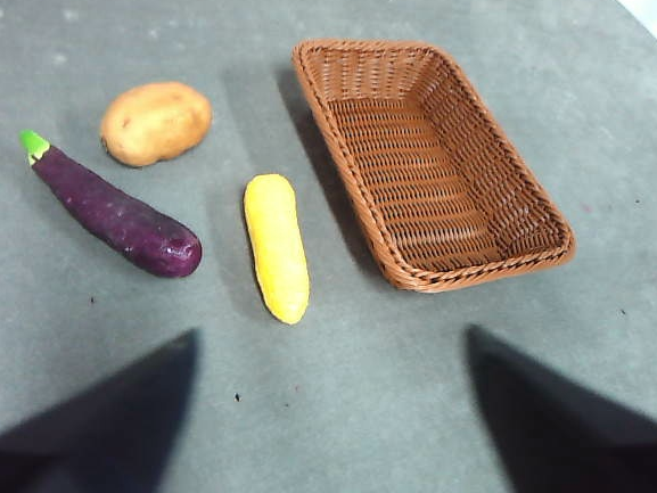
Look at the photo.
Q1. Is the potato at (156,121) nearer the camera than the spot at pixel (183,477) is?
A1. No

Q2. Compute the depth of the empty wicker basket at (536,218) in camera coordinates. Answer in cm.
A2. 47.3 cm

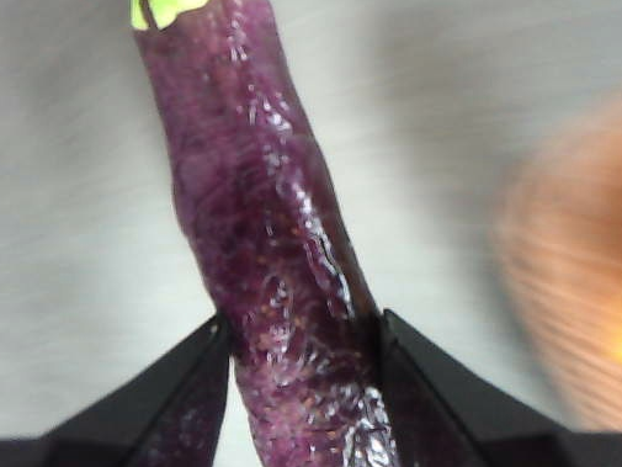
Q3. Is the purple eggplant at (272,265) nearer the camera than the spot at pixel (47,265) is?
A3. Yes

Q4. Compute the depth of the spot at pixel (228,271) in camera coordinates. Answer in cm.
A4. 11.9 cm

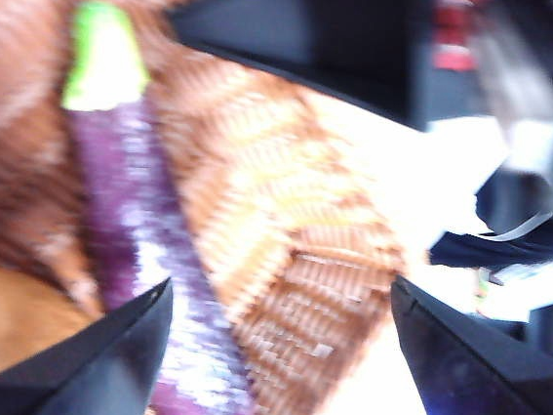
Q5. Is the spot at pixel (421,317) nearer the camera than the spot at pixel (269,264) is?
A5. Yes

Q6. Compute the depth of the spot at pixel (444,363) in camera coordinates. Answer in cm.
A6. 8.8 cm

